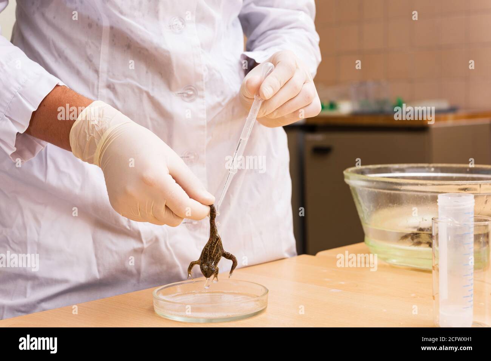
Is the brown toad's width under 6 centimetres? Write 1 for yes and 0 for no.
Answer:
1
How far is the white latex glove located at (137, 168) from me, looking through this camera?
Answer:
From the viewpoint of this photo, the white latex glove located at (137, 168) is 83.8 centimetres away.
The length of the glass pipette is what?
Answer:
The estimated length of the glass pipette is 16.5 centimetres.
